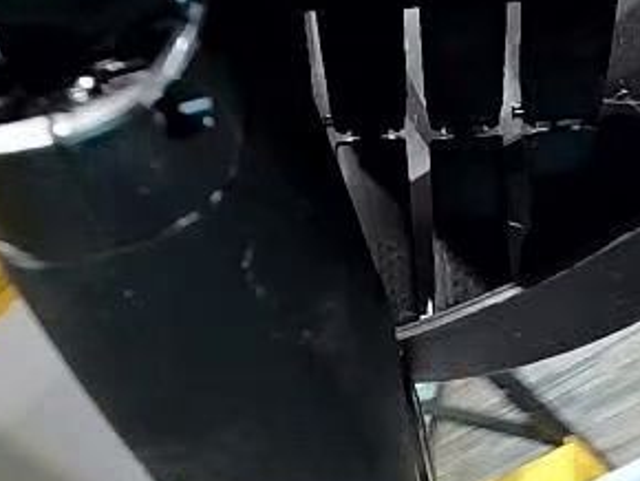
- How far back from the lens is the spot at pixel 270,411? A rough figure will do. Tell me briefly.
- Close to 8 centimeters.
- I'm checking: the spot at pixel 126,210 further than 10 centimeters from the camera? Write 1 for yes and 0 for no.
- 0
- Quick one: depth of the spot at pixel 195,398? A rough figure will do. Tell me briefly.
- Close to 8 centimeters.
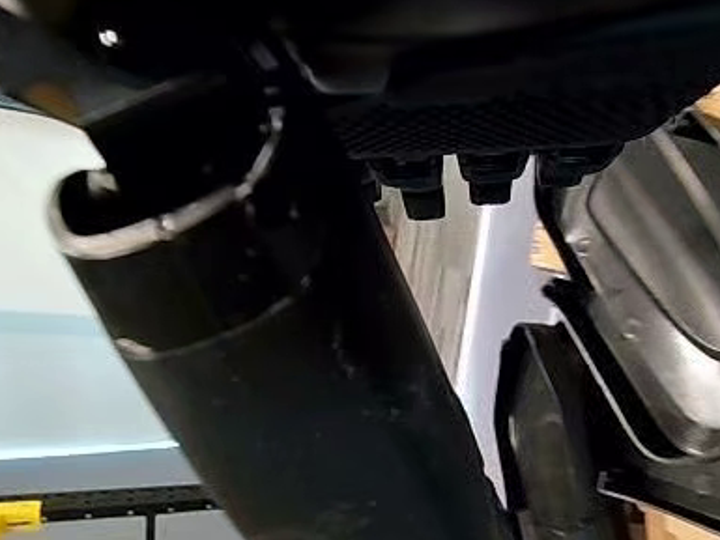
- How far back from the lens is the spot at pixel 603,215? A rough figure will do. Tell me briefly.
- Close to 34 centimeters.
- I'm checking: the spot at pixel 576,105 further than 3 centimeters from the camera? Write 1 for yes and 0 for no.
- 1
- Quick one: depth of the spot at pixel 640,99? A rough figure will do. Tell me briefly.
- Close to 6 centimeters.
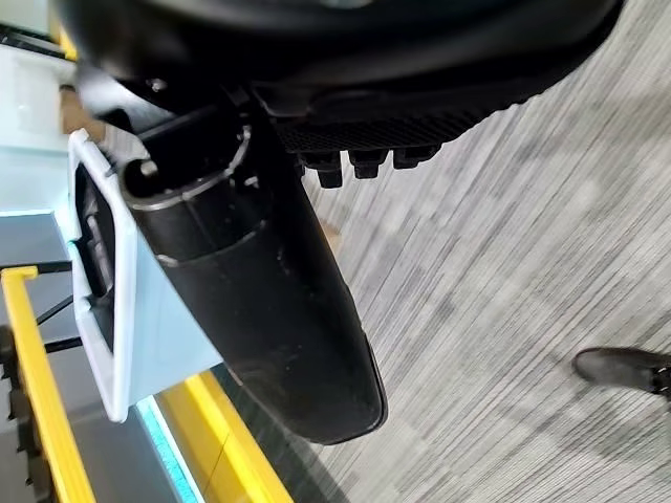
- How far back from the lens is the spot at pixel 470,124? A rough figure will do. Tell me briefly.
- Close to 7 centimeters.
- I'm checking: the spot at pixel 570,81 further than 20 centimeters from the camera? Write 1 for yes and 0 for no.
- 1
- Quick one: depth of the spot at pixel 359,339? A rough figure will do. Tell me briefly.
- Close to 10 centimeters.
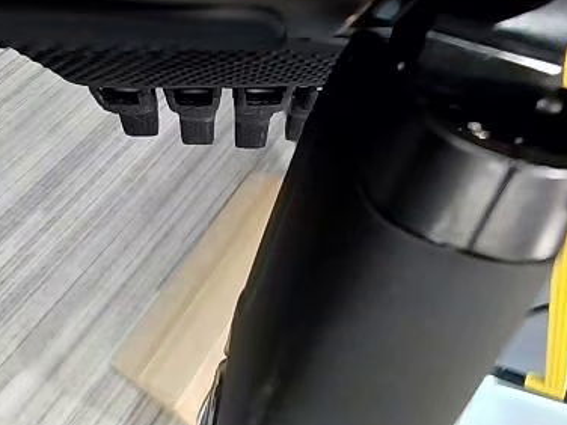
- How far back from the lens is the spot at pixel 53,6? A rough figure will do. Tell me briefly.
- Close to 6 centimeters.
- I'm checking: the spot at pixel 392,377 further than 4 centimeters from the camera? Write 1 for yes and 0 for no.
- 1
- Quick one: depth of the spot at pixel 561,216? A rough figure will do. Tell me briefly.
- Close to 7 centimeters.
